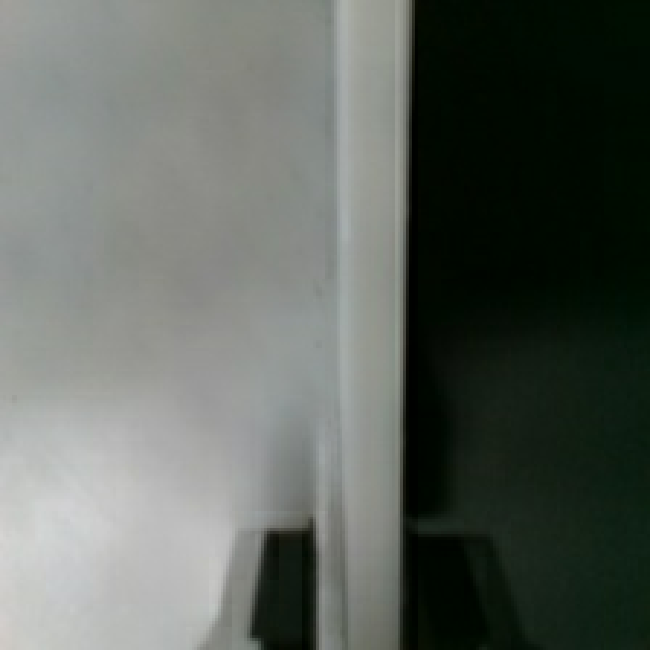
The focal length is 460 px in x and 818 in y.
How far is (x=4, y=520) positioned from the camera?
11.2 centimetres
